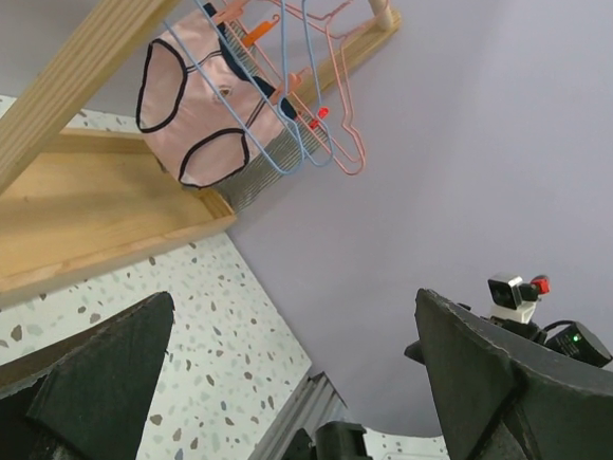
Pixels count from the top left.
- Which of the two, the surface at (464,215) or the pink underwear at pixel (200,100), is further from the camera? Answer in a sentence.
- When the surface at (464,215) and the pink underwear at pixel (200,100) are compared by camera distance, the farther is the surface at (464,215).
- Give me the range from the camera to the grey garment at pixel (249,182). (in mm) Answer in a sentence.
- As far as I can tell, the grey garment at pixel (249,182) is 795 mm from the camera.
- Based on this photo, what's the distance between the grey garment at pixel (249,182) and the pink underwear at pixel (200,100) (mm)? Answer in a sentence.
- The distance from the grey garment at pixel (249,182) to the pink underwear at pixel (200,100) is 193 mm.
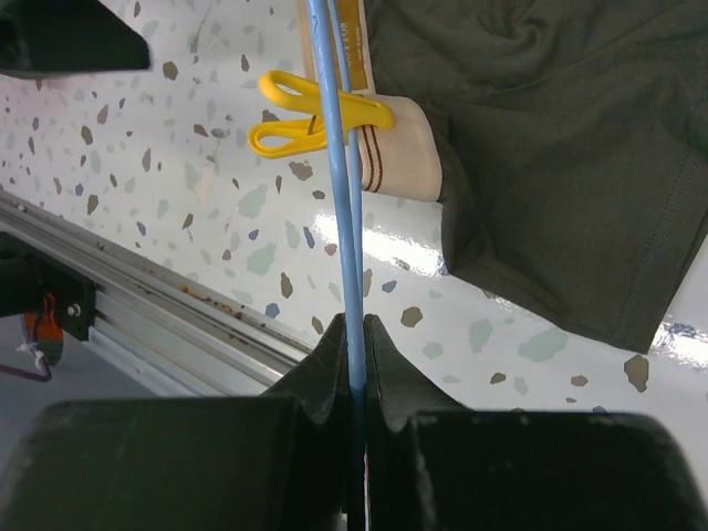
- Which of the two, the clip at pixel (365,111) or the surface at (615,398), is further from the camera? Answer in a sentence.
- When the clip at pixel (365,111) and the surface at (615,398) are compared by camera distance, the farther is the surface at (615,398).
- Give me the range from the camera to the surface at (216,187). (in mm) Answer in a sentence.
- As far as I can tell, the surface at (216,187) is 349 mm from the camera.
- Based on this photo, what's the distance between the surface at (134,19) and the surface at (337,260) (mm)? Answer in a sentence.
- The distance from the surface at (134,19) to the surface at (337,260) is 281 mm.
